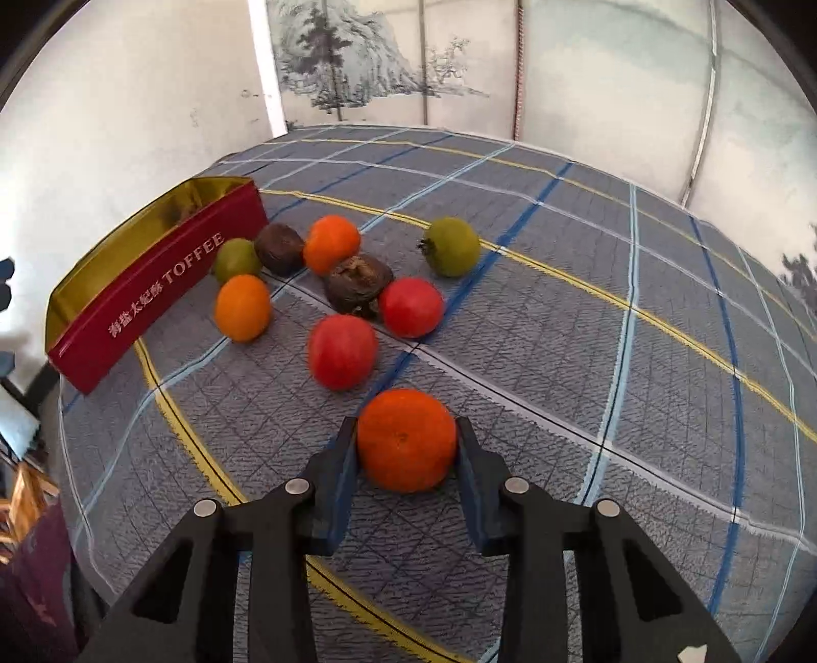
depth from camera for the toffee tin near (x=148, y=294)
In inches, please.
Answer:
I'd estimate 6.9 in.
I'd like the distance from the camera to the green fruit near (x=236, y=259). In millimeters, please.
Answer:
It's roughly 180 mm from the lens.
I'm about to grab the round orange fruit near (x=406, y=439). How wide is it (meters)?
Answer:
I'd say 0.034 m.
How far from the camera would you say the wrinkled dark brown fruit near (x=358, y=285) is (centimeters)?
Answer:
The wrinkled dark brown fruit near (x=358, y=285) sits about 16.1 cm away.
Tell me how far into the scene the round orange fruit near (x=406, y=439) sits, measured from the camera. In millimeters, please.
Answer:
99 mm from the camera.
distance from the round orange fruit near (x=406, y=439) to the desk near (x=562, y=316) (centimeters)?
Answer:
I get 12.4 cm.
